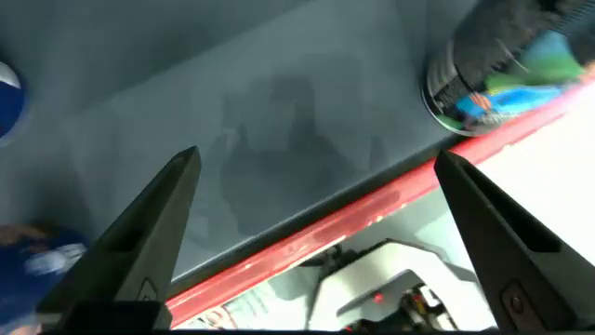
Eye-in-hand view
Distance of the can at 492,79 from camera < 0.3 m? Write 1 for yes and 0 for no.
1

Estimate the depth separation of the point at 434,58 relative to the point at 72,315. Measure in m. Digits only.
0.146

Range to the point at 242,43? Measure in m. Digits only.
0.237

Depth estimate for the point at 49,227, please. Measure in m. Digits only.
0.198

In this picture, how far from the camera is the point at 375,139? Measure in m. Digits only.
0.217

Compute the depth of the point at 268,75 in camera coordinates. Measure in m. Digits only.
0.231

